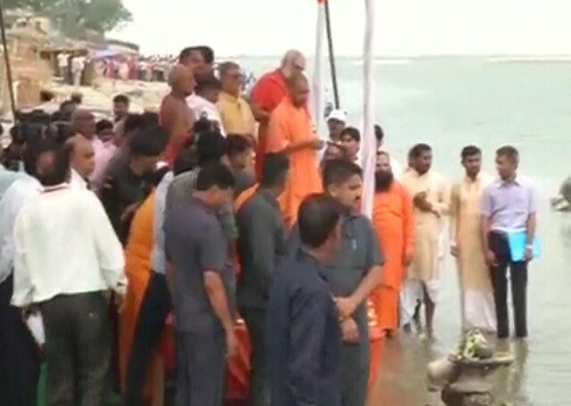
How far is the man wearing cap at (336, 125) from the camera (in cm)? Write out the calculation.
Edge pixels: (335, 108), (337, 140)
Real span ≈ 26.8 cm
Span in pixels = √((337 - 335)² + (140 - 108)²) = 32 px
Focal length ≈ 1680 px
Distance = focal length × real span / span in pixels = 1680 × 26.8 / 32 = 1407.0 cm
